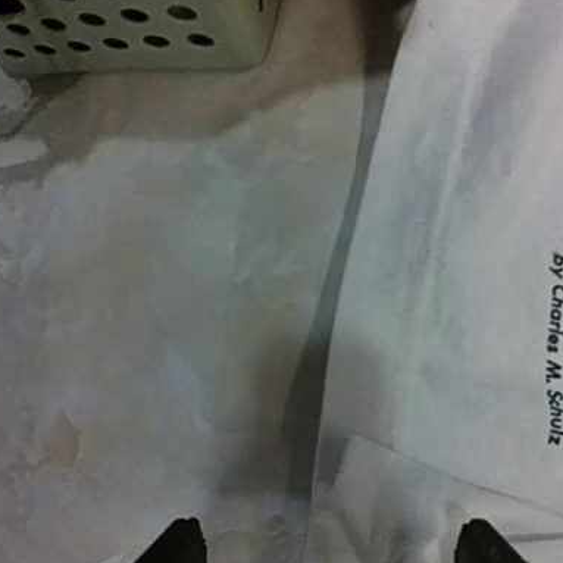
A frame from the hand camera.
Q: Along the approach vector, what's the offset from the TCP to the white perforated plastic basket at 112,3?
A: Looks like 69 mm.
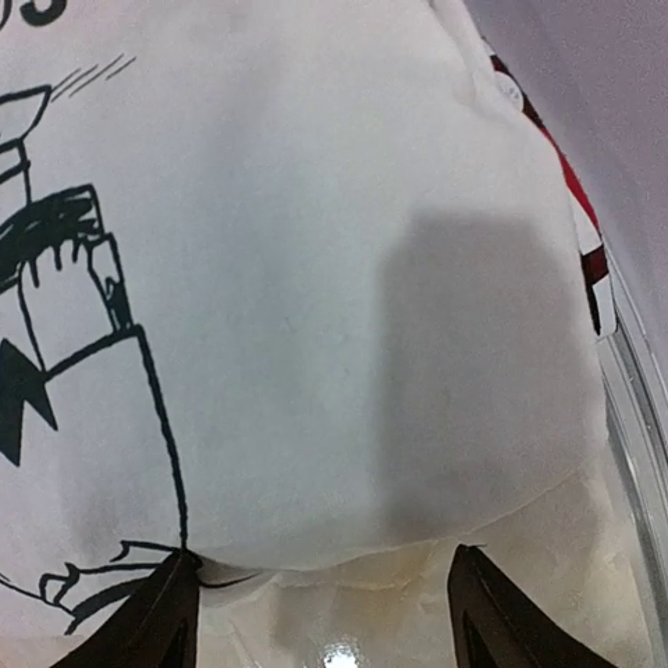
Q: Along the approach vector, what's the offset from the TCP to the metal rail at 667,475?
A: Looks like 62 mm.
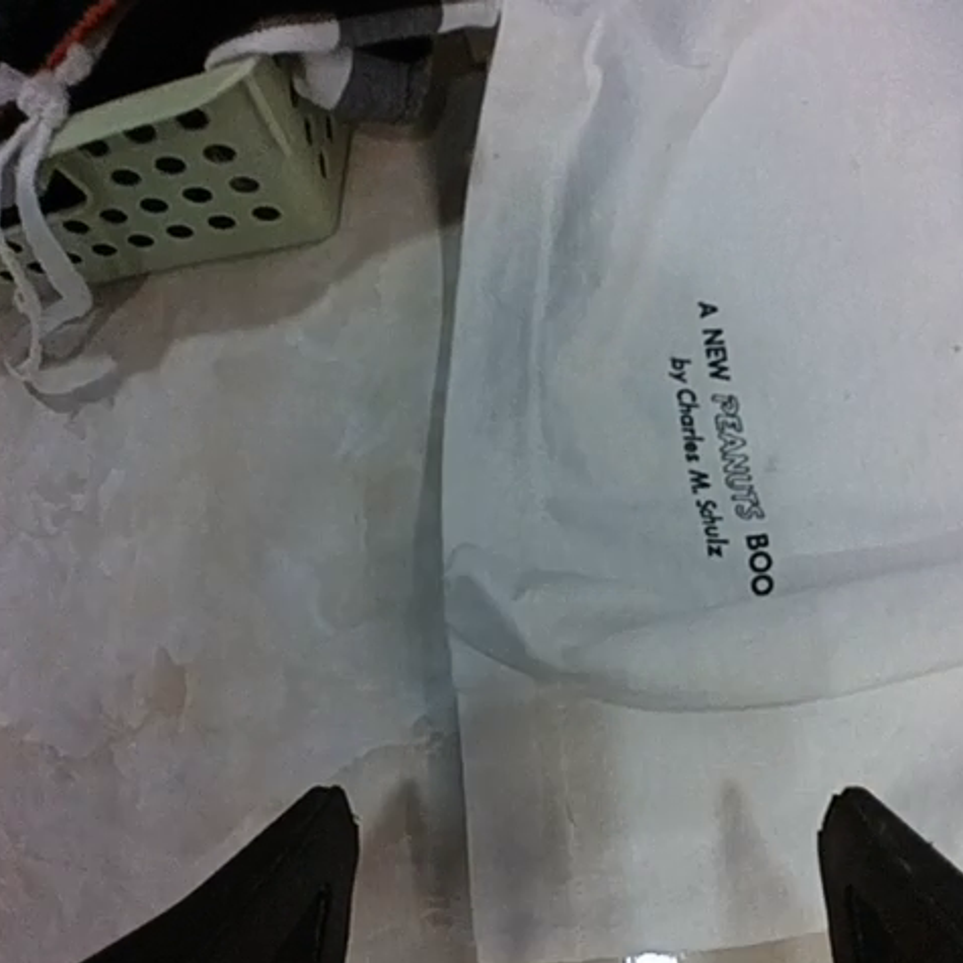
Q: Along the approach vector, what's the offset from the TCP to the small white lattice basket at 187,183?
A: Looks like 106 mm.
